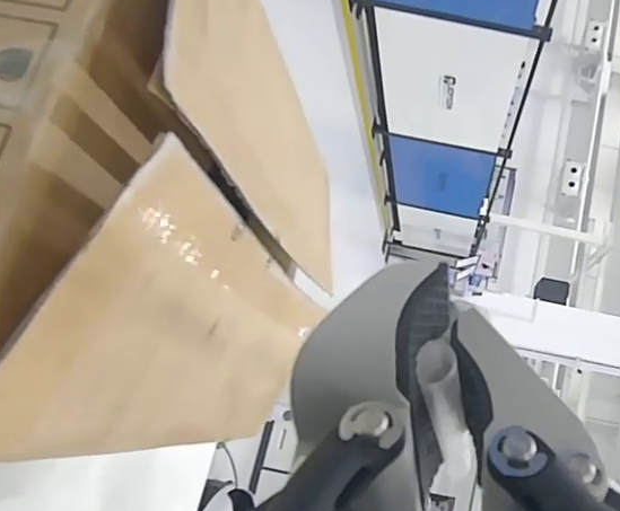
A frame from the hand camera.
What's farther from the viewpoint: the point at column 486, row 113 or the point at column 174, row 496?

the point at column 486, row 113

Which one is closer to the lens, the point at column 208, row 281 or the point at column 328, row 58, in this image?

the point at column 208, row 281

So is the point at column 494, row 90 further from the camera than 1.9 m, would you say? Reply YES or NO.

YES

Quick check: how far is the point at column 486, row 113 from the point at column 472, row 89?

0.25 m

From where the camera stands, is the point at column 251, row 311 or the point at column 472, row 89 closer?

the point at column 251, row 311

